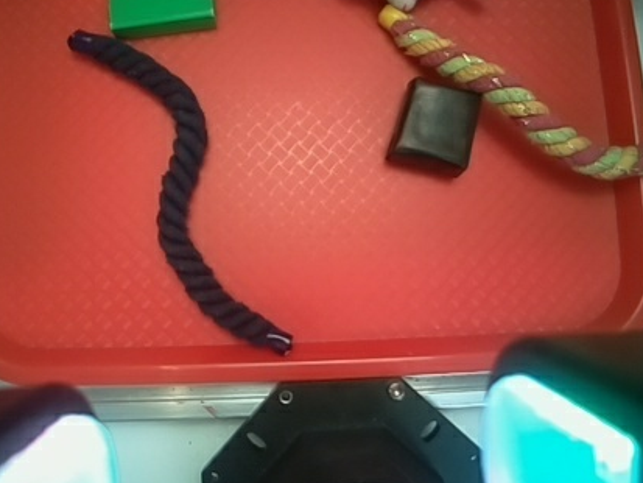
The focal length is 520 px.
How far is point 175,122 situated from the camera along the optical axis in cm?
29.2

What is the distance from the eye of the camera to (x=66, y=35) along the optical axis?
29.4 cm

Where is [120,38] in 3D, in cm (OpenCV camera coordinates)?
(-11.8, -12.0, 29.3)

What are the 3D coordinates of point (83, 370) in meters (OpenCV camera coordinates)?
(-0.128, 0.069, 0.270)

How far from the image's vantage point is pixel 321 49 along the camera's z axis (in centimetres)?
30.1

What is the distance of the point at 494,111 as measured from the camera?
30.2cm

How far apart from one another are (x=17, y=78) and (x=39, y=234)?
0.312 ft

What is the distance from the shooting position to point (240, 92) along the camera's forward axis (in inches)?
11.69

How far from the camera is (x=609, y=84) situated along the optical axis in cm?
30.6

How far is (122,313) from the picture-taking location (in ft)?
0.930

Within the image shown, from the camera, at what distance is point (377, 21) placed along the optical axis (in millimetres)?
305

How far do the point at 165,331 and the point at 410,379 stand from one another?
139 millimetres

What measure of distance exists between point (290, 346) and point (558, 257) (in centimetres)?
16.2

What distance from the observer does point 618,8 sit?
0.994ft

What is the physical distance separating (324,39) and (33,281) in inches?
8.63

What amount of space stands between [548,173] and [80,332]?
28.4cm

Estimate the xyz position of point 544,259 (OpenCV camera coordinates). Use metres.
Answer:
(0.129, 0.010, 0.298)

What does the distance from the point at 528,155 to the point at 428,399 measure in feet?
0.500
